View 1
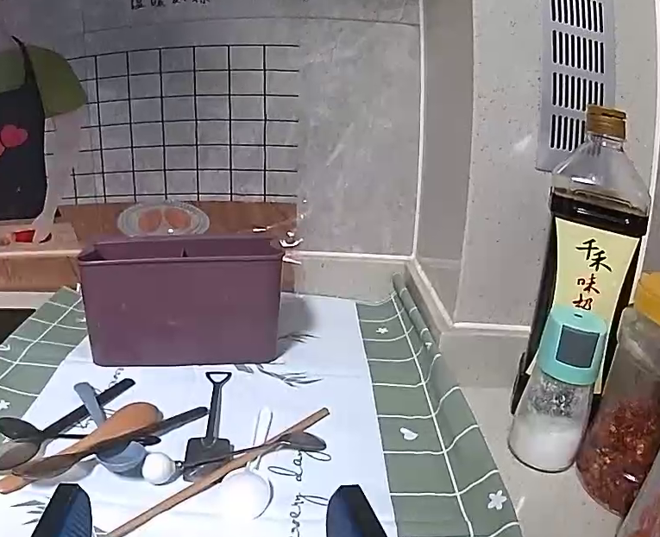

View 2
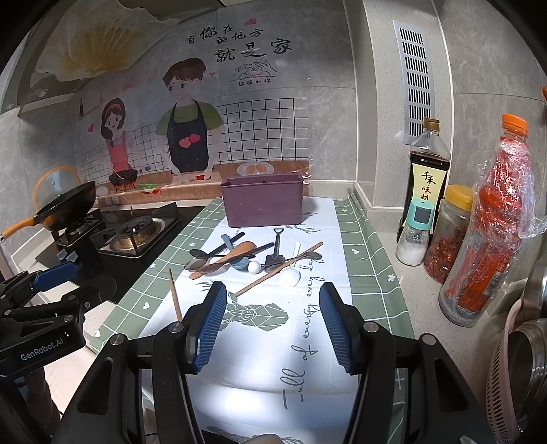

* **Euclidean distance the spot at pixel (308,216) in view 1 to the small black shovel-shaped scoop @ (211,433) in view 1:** 33.4 centimeters
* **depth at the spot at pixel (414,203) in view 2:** 29.8 centimeters
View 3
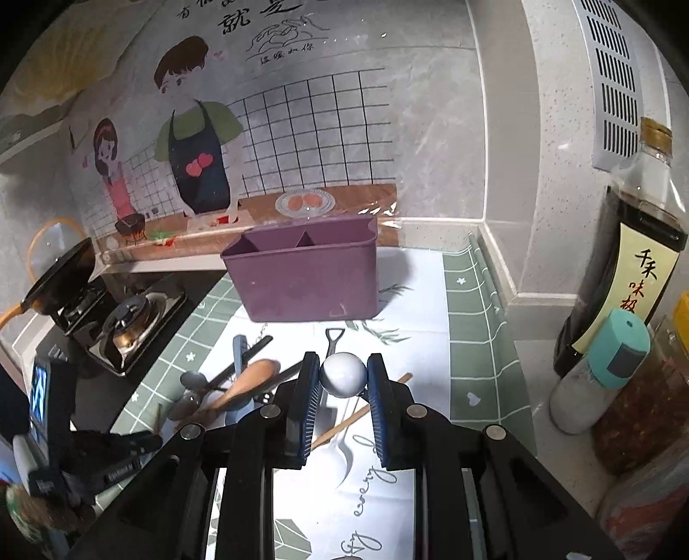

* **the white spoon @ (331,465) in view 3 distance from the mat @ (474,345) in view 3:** 19.5 centimeters
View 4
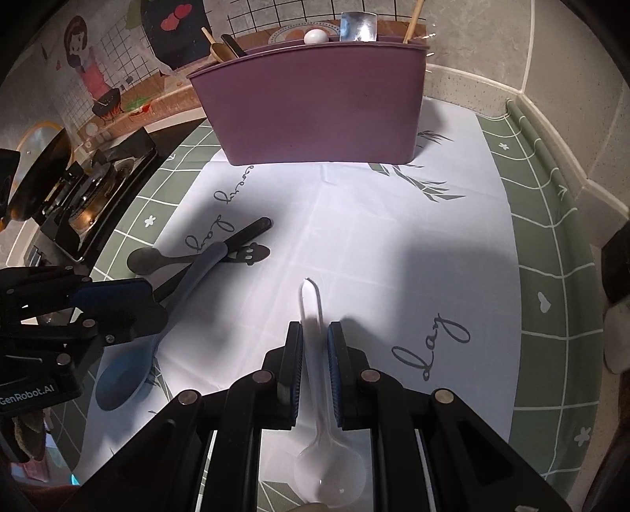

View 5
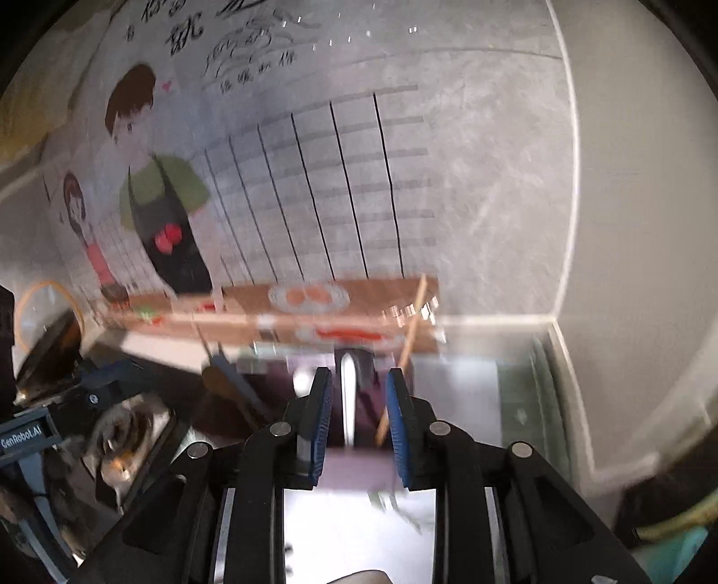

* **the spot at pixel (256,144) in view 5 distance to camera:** 24.0 centimeters
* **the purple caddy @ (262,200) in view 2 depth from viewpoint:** 47.0 centimeters
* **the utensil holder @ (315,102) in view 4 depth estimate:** 14.9 centimeters
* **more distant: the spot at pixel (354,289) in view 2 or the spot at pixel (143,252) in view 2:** The spot at pixel (143,252) in view 2
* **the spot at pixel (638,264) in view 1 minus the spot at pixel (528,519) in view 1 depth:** 7.7 centimeters
